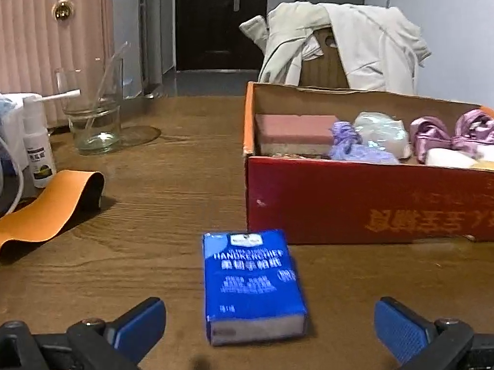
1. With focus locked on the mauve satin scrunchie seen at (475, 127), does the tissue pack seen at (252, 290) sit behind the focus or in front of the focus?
in front of the focus
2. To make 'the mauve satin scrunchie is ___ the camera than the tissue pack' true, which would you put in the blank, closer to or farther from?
farther from
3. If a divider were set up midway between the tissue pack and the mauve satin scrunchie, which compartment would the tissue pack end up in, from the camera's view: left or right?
left
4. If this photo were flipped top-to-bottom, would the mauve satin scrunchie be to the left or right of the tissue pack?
right
